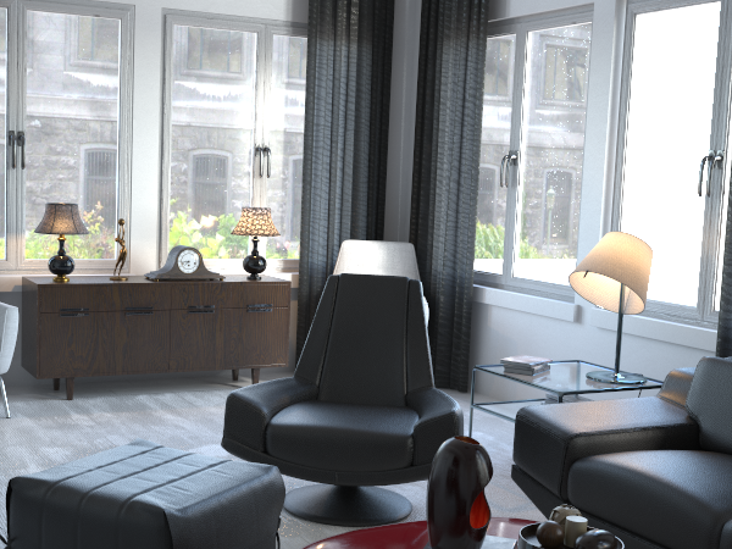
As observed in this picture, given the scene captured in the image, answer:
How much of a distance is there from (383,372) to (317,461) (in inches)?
24.3

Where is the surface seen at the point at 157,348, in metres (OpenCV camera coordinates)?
(-1.10, 0.39, 5.64)

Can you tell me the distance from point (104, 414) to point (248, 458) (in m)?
1.75

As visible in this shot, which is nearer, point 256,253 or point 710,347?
point 710,347

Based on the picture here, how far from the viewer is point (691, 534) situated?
305 centimetres

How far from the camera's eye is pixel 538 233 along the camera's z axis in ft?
19.1

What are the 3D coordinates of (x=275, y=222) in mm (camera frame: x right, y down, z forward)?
(-545, -310, 6458)

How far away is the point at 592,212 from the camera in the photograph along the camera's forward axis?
17.6ft

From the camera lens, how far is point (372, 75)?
6.51 meters

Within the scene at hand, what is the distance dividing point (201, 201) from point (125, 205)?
1.53 ft

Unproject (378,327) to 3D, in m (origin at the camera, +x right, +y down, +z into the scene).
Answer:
(0.05, 0.21, 4.20)

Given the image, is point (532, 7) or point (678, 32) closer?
point (678, 32)

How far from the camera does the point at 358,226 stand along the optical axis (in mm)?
6524

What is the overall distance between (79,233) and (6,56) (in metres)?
1.05

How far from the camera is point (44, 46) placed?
570 cm

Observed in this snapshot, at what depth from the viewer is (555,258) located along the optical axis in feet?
18.7

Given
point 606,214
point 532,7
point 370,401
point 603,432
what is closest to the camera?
point 603,432

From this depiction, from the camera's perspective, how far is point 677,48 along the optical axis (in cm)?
496

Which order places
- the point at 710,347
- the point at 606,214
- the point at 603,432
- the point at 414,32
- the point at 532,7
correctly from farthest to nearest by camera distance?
the point at 414,32, the point at 532,7, the point at 606,214, the point at 710,347, the point at 603,432

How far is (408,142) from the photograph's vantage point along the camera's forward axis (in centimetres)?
683

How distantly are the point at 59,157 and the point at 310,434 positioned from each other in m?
2.87

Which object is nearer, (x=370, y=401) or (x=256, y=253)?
(x=370, y=401)

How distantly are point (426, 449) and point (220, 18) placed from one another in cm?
342
